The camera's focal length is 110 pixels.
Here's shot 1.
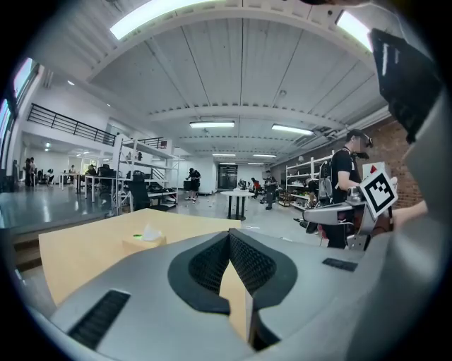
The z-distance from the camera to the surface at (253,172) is 18 ft.
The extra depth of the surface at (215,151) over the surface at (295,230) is 10 ft.
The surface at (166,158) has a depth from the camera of 11 ft.
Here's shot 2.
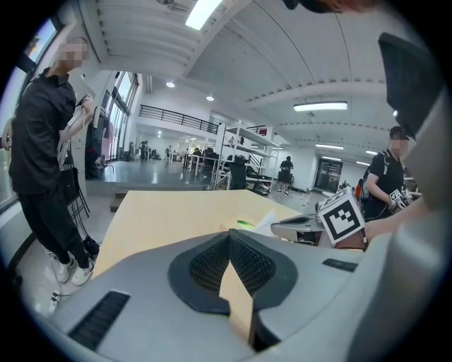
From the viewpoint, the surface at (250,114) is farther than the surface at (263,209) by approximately 8 ft.
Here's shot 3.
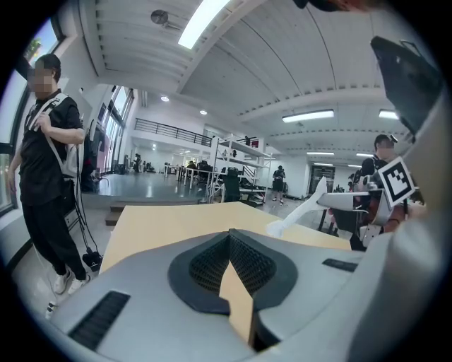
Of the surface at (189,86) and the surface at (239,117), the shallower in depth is the surface at (189,86).
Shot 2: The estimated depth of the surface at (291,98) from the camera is 6 ft.
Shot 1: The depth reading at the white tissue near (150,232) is 1 ft.
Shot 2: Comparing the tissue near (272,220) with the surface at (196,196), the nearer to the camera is the tissue near (272,220).
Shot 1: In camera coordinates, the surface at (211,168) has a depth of 18 ft.
